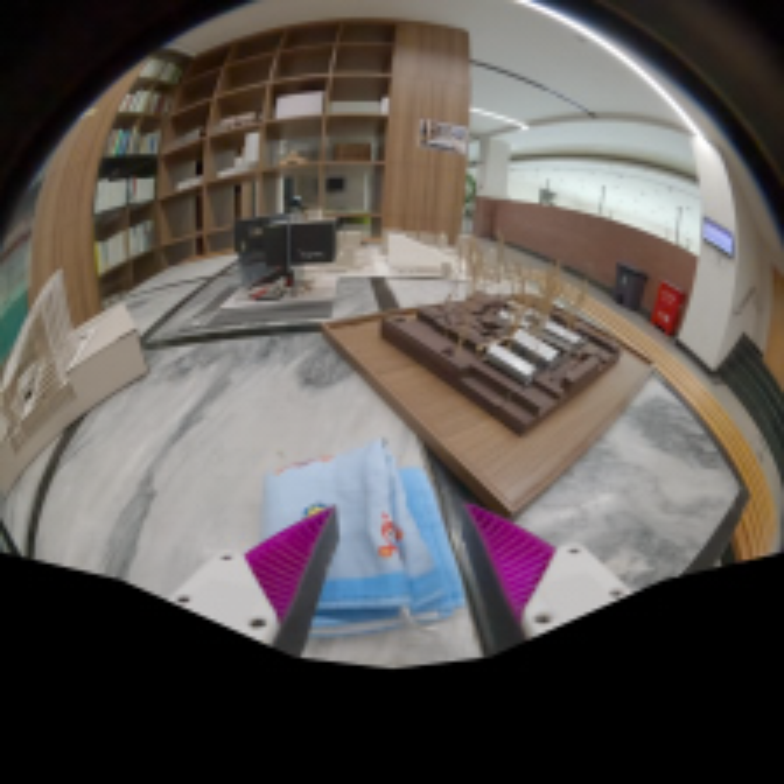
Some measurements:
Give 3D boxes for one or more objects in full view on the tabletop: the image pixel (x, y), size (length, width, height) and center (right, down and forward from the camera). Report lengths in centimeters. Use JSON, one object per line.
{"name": "blue folded towel", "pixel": [393, 558], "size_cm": [13.3, 12.7, 6.2], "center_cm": [-2.5, 10.6, 19.5]}

